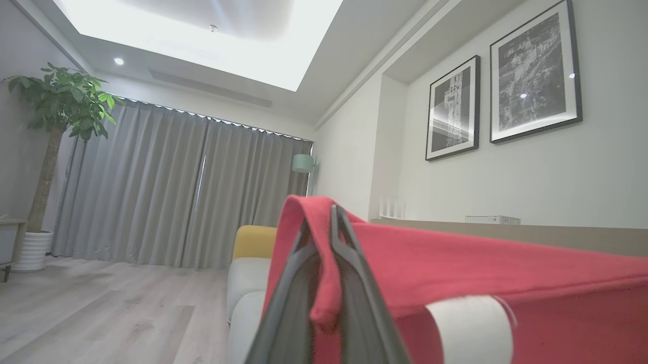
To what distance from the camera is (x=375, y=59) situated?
87.89 inches

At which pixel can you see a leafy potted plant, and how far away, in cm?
(61, 105), 209.8 cm

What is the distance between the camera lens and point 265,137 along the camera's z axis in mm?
3640

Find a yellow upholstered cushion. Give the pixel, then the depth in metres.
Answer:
(253, 243), 2.688 metres

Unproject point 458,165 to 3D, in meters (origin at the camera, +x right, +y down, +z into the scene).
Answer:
(0.847, -0.179, 1.568)

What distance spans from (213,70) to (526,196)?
310.0cm

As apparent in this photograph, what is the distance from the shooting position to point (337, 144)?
9.437 feet

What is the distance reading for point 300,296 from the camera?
0.069 metres

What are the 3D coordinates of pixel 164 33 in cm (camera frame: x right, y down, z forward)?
(-162.7, -163.5, 243.3)

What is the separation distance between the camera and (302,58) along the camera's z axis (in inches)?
98.65

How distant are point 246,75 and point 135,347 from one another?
2602 millimetres

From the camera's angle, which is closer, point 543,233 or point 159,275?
point 543,233

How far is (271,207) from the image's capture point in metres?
3.613

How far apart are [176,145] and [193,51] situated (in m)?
1.218

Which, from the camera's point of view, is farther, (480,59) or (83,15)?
(83,15)

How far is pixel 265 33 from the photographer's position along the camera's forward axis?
2286 millimetres

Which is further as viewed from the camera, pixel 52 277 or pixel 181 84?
pixel 181 84

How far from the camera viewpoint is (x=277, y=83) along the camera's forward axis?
111.90 inches

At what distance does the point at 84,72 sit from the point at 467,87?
401.6 centimetres
